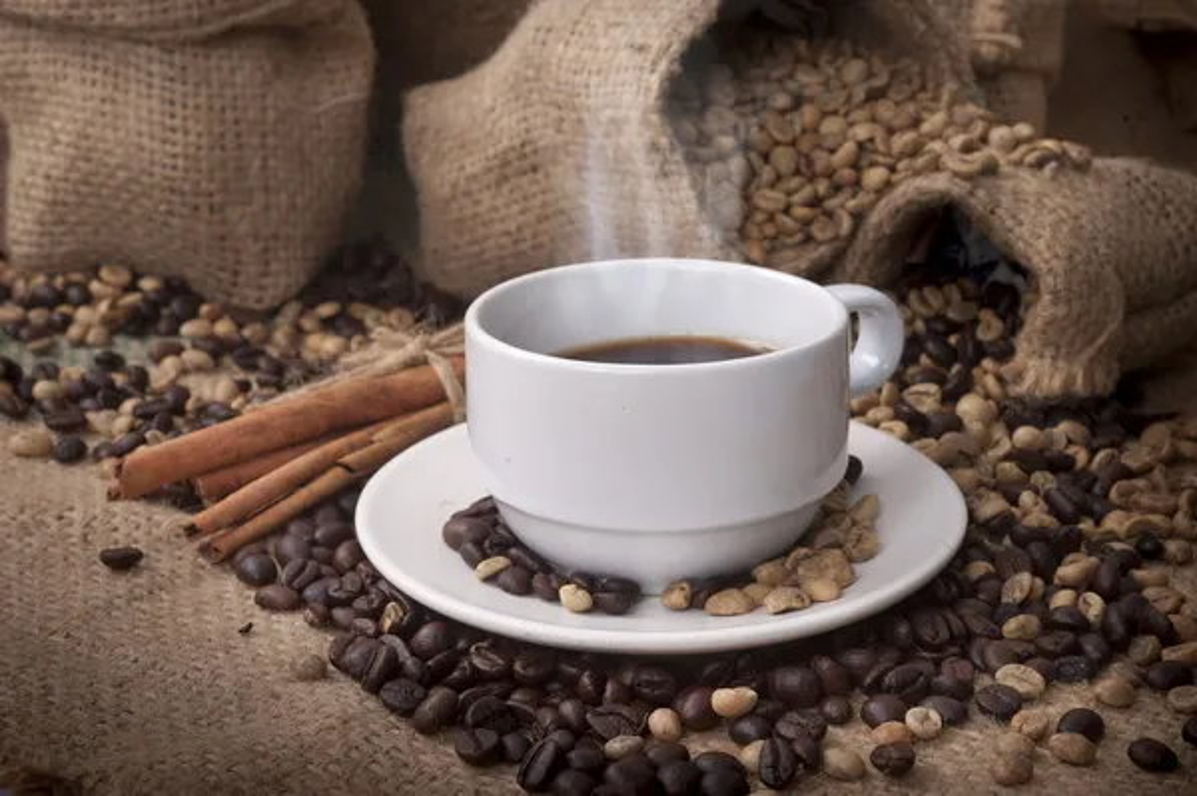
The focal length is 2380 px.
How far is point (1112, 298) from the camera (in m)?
0.654
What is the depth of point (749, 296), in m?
0.569
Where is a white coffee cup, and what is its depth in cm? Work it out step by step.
Location: (669, 421)
Opposite edges: (469, 437), (896, 366)
Size in pixels = sqrt((896 - 469)^2 + (437 - 366)^2) = 433 px
Real size: about 9.5 cm
Distance = focal length * real size / size in pixels = 2380 * 9.5 / 433 = 52.2 cm
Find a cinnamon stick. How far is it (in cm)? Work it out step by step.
Location: (280, 429)
Opposite edges: (108, 489), (463, 370)
Size in pixels = sqrt((463 - 108)^2 + (489 - 370)^2) = 374 px
Real size: about 9.8 cm
Distance = focal length * real size / size in pixels = 2380 * 9.8 / 374 = 62.4 cm
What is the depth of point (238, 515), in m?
0.598
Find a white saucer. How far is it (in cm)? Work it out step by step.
Location: (645, 627)
Opposite edges: (364, 549), (950, 555)
Size in pixels = sqrt((950 - 364)^2 + (555 - 549)^2) = 586 px
Real size: about 13.3 cm
Distance = focal length * real size / size in pixels = 2380 * 13.3 / 586 = 54.0 cm
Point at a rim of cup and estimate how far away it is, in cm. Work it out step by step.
Location: (655, 262)
Opposite edges: (463, 322), (846, 310)
Size in pixels = sqrt((846 - 463)^2 + (322 - 310)^2) = 383 px
Real size: about 8.7 cm
Distance = focal length * real size / size in pixels = 2380 * 8.7 / 383 = 54.1 cm
